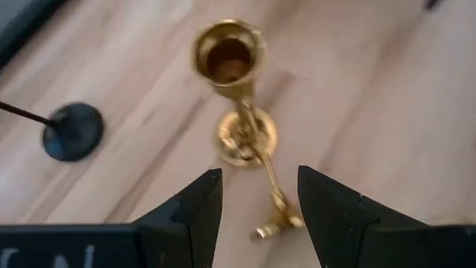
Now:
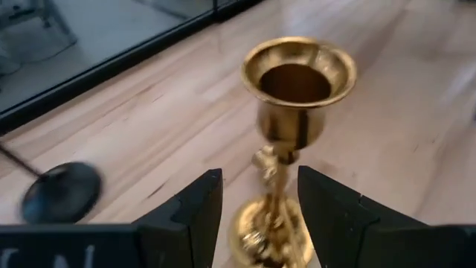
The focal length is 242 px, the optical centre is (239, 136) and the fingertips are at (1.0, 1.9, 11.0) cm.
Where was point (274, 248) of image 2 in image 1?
[248, 148]
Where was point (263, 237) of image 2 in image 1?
[238, 142]
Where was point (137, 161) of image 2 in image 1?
[123, 96]
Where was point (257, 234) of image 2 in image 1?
[233, 139]
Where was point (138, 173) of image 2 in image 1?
[127, 108]
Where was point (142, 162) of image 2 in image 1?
[128, 97]
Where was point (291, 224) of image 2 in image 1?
[256, 127]
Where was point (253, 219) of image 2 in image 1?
[230, 129]
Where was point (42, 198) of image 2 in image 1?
[59, 140]
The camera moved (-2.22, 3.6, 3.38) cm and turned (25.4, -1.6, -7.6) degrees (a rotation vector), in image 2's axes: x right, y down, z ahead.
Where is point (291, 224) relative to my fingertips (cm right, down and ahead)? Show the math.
Match in image 1: (256, 127)
Lens distortion: small
Without the rotation = (256, 127) rotated by (-25.4, 1.6, 7.6) degrees = (258, 243)
Shift in x = 258 - 291 = -33 px
Pixels from centre = 258 - 239 = 19 px
Depth = (focal length · move right - pixels from centre · move ahead) / shift = (242 · (-2.22) - 19 · 3.38) / (-33) = (-537.24 - 64.22) / (-33) = -601.46 / (-33) = 18.2 cm
Right of the camera = (x - centre x) · depth / focal length = (291 - 239) · 18.2 / 242 = 3.9 cm
Down from the camera = (y - centre y) · depth / focal length = (224 - 136) · 18.2 / 242 = 6.6 cm
From the fingertips = (right, down, depth) - fingertips = (3.9, 6.6, 18.2) - (1.0, 1.9, 11.0) = (2.9, 4.7, 7.2) cm
Would closing now pinch that exact spot? no
